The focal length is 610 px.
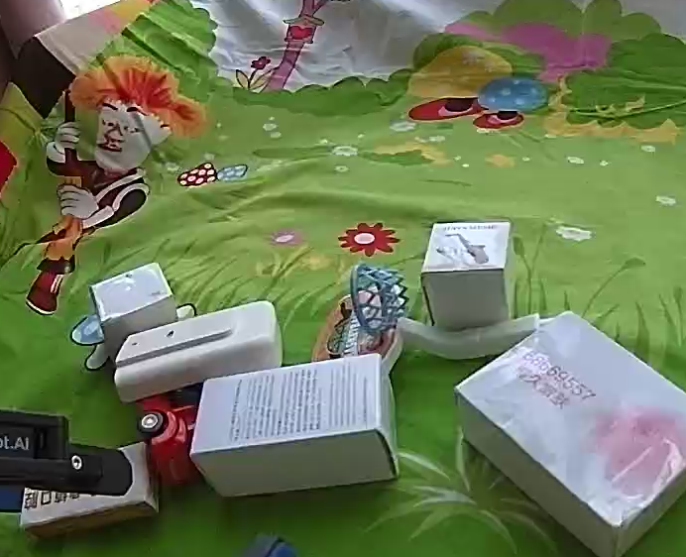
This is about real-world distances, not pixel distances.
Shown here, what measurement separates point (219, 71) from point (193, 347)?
37.2 cm

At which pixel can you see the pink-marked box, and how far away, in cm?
[597,430], 20.2 cm

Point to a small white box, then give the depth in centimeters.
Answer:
[468,272], 27.8 centimeters

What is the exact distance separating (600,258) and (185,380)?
0.232 meters

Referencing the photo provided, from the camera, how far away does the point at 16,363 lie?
1.199 feet

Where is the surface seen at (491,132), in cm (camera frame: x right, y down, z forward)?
(11.2, -11.8, 46.6)

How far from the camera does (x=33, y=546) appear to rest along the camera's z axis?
0.868ft

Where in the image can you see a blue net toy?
[379, 301]

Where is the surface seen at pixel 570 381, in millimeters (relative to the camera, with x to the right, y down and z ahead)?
(88, 39, 222)

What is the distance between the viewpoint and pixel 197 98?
552 millimetres

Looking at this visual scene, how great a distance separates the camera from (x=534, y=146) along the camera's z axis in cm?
43.9

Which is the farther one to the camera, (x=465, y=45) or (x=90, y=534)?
(x=465, y=45)

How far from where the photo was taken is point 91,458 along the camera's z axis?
214 mm

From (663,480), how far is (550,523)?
52 mm

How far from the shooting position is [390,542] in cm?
22.7

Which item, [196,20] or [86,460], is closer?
[86,460]

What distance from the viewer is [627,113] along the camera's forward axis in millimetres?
433

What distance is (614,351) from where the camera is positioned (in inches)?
8.97

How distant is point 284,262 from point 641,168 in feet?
0.826

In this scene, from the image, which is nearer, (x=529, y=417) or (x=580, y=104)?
(x=529, y=417)
